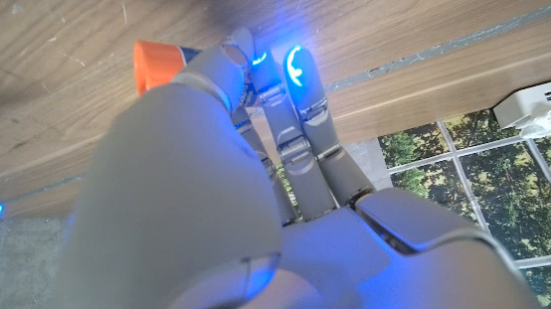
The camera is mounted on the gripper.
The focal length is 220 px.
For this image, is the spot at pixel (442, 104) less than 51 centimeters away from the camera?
yes
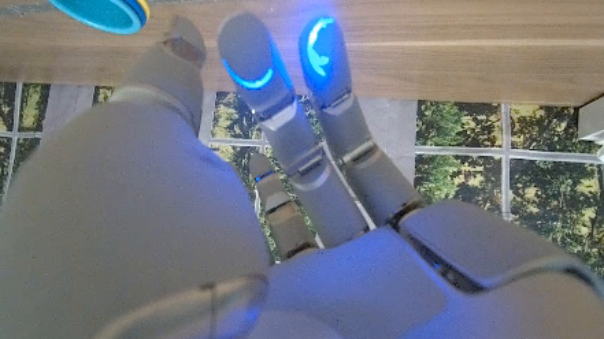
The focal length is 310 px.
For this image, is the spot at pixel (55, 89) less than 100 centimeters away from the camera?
yes
